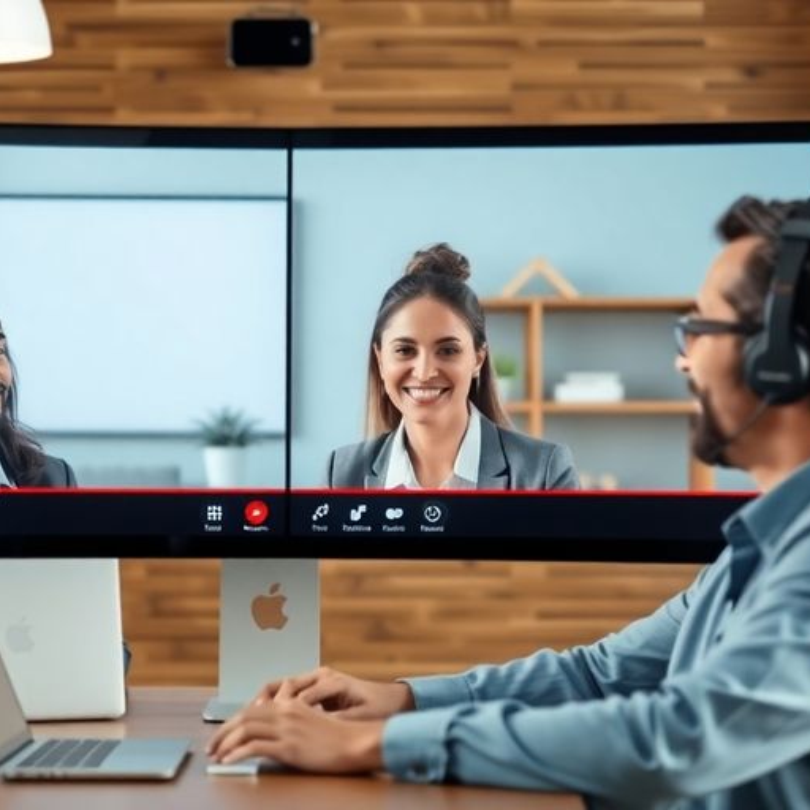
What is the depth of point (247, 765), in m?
1.821
